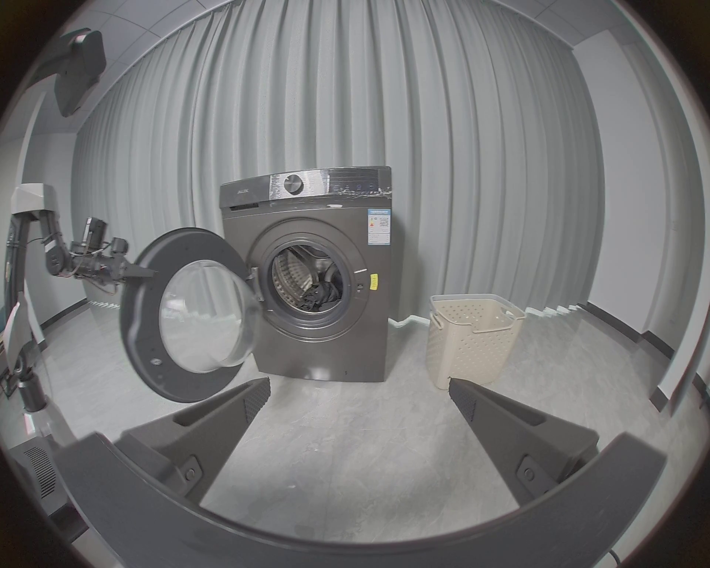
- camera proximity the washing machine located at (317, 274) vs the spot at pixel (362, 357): spot at pixel (362, 357)
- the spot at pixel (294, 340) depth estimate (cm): 72.9
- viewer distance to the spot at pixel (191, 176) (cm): 94.8
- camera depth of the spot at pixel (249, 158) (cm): 97.1
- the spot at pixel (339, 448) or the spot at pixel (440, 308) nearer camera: spot at pixel (339, 448)
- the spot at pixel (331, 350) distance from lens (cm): 73.3
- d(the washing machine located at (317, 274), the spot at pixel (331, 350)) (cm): 37.8
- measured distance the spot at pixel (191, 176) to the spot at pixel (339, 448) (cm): 170.9
